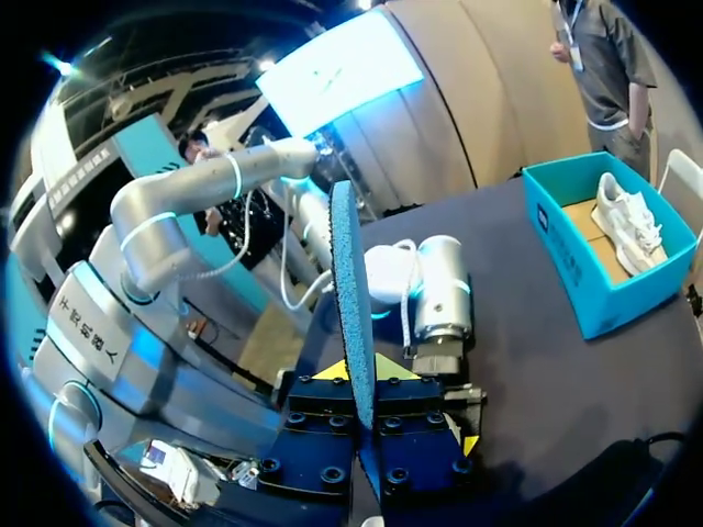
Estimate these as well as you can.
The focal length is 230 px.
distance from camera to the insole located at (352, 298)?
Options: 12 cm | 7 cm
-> 7 cm
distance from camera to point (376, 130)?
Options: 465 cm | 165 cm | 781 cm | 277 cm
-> 165 cm
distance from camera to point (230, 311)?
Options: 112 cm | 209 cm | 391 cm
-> 209 cm
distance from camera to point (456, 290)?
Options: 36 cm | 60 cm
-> 36 cm
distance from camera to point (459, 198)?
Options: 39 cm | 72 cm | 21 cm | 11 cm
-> 72 cm
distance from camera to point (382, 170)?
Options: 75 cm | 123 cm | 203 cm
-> 203 cm
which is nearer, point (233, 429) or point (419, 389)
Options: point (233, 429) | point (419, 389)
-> point (419, 389)
